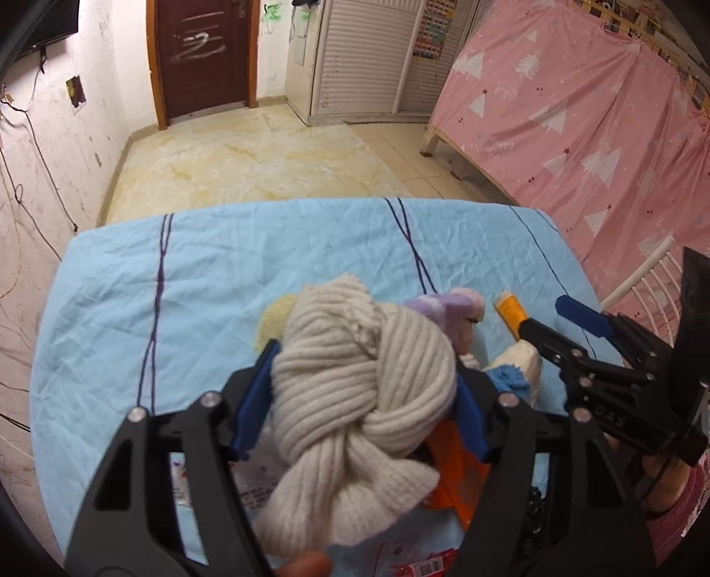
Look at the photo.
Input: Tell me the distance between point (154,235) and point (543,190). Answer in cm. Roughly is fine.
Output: 152
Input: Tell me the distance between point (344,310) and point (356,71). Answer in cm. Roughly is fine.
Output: 209
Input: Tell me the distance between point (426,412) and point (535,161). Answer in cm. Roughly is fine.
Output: 151
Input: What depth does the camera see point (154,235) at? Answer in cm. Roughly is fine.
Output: 18
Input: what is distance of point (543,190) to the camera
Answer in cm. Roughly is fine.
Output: 111
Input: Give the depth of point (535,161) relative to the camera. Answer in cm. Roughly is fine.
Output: 110
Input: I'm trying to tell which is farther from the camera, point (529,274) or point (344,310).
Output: point (529,274)
